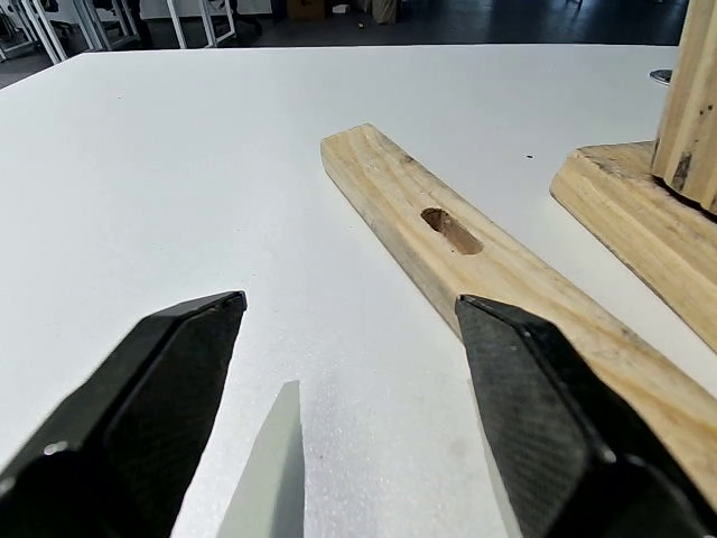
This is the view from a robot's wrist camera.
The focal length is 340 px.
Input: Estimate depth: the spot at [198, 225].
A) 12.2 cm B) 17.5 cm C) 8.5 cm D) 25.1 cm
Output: B) 17.5 cm
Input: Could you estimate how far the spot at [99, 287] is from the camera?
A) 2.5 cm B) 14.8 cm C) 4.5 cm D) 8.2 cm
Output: B) 14.8 cm
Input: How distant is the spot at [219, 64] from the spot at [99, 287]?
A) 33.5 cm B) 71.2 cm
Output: A) 33.5 cm
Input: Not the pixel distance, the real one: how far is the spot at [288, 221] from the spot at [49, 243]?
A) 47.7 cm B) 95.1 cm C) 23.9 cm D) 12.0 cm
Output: D) 12.0 cm
